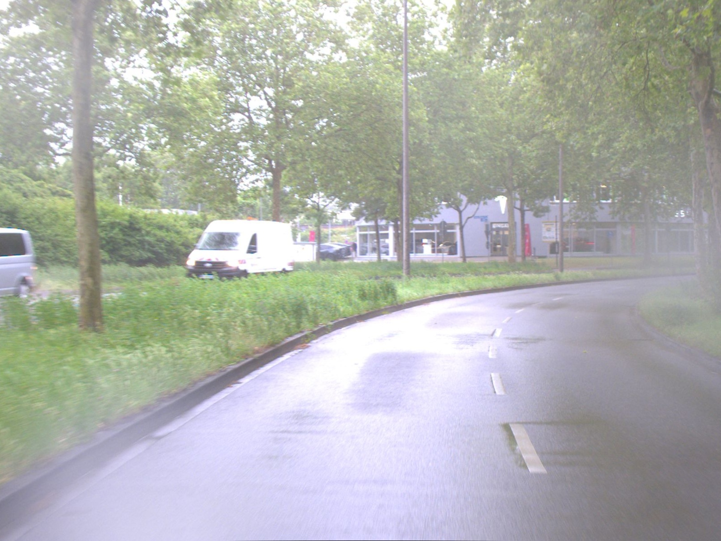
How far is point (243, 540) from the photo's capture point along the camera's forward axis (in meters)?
8.14

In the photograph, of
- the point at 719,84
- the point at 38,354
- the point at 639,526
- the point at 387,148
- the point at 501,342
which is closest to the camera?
the point at 639,526

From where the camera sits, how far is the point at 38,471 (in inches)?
371

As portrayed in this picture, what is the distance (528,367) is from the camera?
20.0m

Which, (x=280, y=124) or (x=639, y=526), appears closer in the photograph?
(x=639, y=526)

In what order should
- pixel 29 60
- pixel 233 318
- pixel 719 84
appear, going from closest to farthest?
pixel 233 318 < pixel 719 84 < pixel 29 60

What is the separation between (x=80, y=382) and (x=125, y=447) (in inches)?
90.9

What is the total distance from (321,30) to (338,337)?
45.1 meters

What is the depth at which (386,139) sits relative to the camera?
234ft

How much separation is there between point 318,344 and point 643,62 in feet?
60.3

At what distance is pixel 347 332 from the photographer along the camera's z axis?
26.9m

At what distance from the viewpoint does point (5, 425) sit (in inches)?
408

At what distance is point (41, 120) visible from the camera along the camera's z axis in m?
51.8

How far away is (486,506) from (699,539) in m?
1.39

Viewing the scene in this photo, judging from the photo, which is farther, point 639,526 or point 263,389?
point 263,389

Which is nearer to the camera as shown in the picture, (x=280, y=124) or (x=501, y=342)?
(x=501, y=342)

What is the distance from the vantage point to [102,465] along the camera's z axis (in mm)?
10296

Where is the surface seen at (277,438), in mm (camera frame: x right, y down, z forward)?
(-659, 1330, 12328)

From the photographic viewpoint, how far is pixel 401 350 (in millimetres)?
22453

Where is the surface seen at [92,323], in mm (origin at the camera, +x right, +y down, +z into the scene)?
(-3547, 694, 20438)

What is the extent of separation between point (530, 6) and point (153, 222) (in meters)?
42.7

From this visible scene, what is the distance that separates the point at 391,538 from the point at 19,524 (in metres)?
1.99

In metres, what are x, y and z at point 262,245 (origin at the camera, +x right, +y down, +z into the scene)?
(-3.49, -0.87, 55.02)
